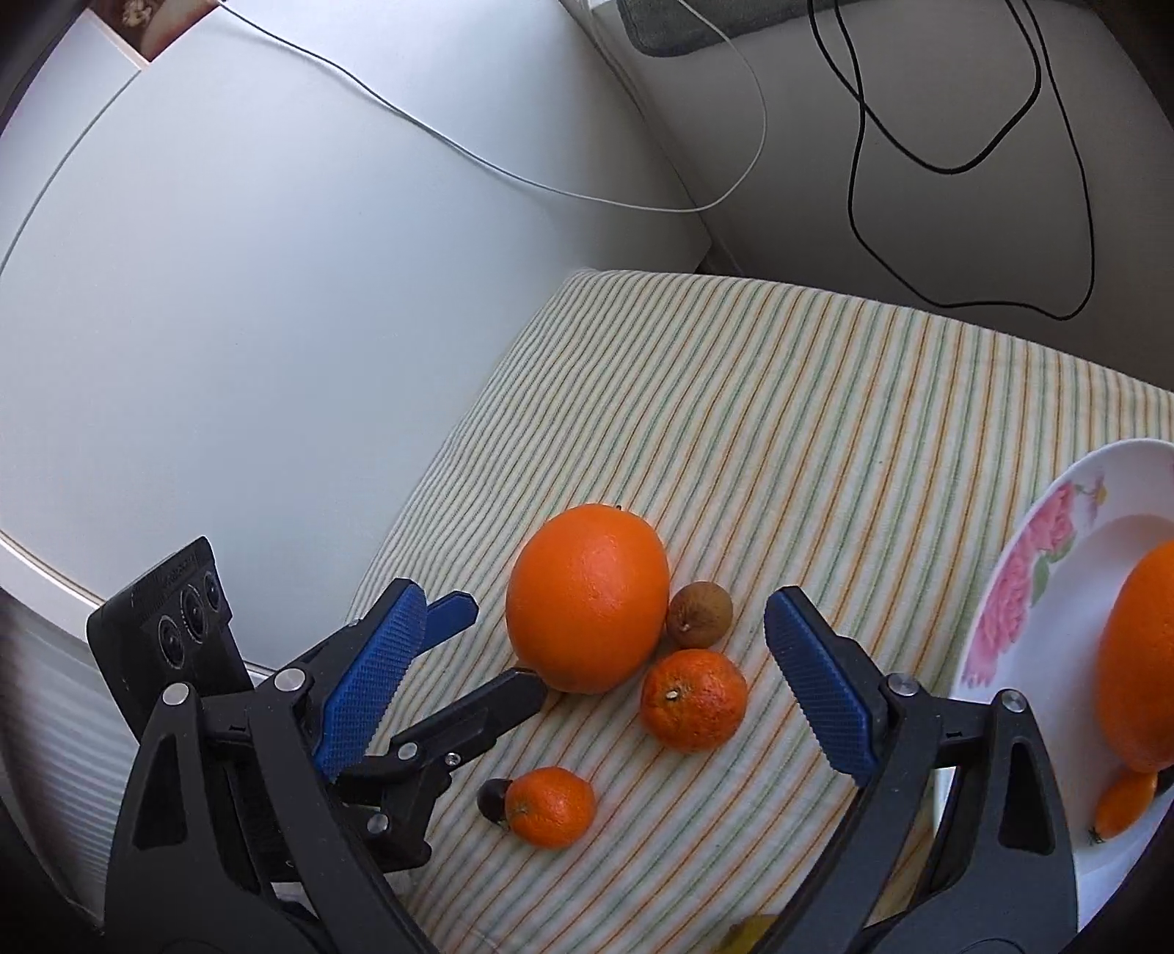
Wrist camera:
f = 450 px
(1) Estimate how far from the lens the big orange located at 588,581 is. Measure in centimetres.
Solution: Roughly 14.9 cm.
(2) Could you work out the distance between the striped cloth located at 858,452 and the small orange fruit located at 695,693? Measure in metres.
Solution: Straight line: 0.115 m.
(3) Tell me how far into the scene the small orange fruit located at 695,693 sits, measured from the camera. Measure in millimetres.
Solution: Close to 131 mm.
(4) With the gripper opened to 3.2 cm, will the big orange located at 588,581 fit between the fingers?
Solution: No
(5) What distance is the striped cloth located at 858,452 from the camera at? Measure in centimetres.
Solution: About 16.3 cm from the camera.
